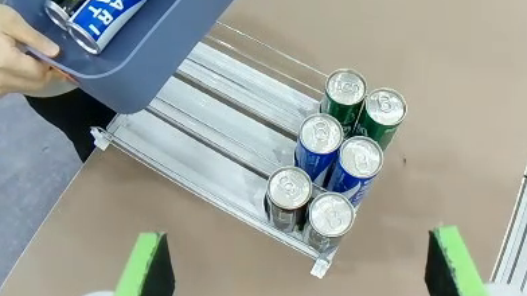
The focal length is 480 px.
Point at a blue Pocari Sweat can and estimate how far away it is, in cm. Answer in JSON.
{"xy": [320, 135], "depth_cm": 55.9}
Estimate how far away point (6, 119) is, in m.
1.628
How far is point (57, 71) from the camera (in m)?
0.468
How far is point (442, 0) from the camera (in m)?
0.870
